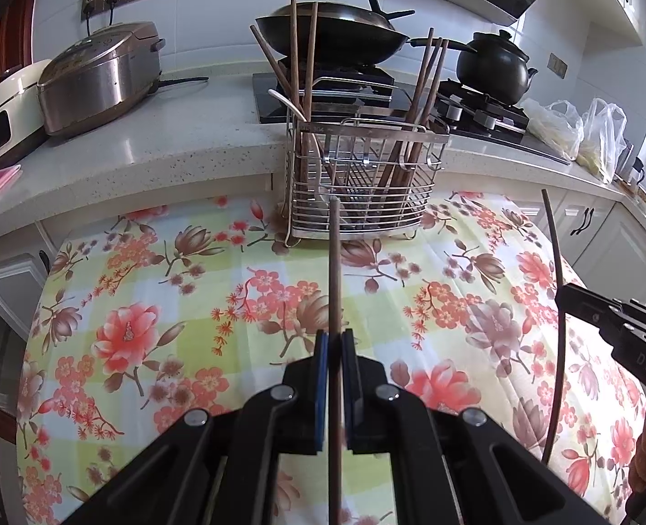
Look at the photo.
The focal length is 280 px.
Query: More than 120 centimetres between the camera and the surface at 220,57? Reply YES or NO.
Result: NO
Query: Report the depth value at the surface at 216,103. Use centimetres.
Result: 40.7 centimetres or so.
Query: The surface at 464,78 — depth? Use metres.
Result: It's 0.574 metres away.
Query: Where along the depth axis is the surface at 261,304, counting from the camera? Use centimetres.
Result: 25.9 centimetres or so.
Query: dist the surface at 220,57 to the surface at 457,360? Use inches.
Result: The distance is about 35.7 inches.
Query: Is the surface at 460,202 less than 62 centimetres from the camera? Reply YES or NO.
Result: YES
